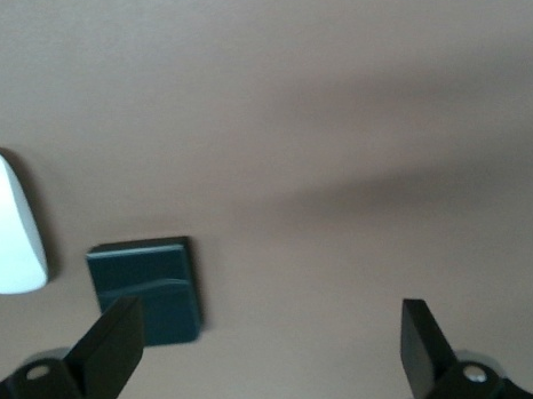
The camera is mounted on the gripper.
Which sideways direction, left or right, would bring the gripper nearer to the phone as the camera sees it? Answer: left
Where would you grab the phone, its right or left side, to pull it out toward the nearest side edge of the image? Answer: left
